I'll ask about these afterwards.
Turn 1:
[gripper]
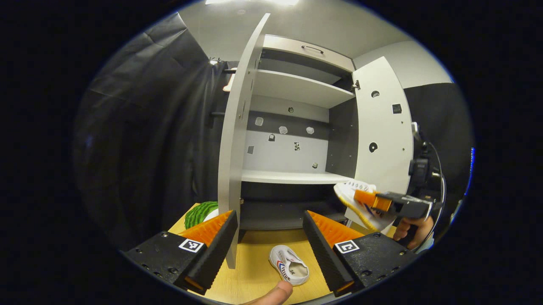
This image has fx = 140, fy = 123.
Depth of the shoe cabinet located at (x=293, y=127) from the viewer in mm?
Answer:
About 713 mm from the camera.
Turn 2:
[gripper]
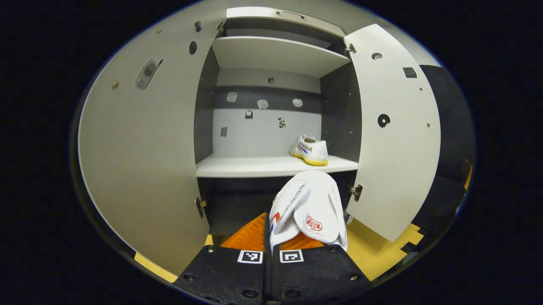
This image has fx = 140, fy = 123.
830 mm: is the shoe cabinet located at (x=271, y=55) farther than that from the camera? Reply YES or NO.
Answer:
NO
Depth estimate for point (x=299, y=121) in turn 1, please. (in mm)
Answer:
Roughly 716 mm from the viewpoint.
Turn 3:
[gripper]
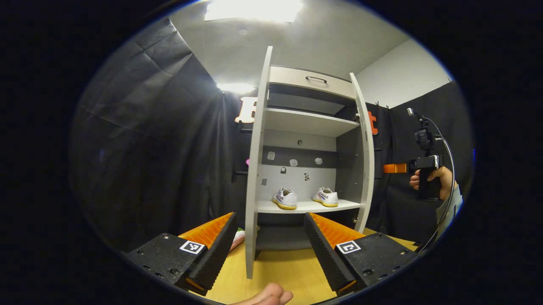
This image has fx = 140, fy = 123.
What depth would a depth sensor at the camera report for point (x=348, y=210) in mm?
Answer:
Point (x=348, y=210) sits about 538 mm away.
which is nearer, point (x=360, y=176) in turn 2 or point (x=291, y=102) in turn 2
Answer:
I'd say point (x=360, y=176) in turn 2.
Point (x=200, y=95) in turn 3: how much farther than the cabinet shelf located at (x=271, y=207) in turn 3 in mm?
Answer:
306 mm behind.
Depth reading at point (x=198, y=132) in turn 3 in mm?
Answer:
Somewhere near 854 mm.
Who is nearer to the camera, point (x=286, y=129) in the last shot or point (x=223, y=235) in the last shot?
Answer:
Looks like point (x=223, y=235) in the last shot.
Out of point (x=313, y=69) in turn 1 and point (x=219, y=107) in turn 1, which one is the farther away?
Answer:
Point (x=219, y=107) in turn 1 is the farther one.
